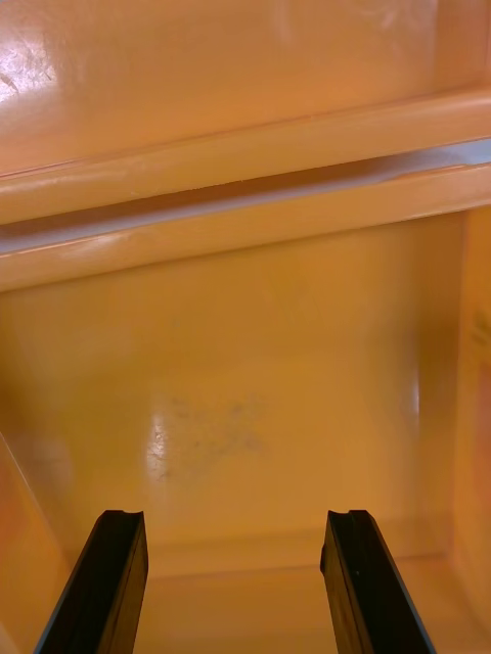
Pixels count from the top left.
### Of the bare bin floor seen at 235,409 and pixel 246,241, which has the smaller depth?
pixel 246,241

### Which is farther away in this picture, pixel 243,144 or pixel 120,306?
pixel 120,306

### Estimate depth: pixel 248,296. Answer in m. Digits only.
0.228

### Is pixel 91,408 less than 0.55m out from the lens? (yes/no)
yes

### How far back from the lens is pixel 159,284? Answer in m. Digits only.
0.227

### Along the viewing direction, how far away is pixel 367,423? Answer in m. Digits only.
0.261

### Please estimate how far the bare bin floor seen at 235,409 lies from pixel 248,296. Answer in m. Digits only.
0.076

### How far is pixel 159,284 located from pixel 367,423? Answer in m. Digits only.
0.158

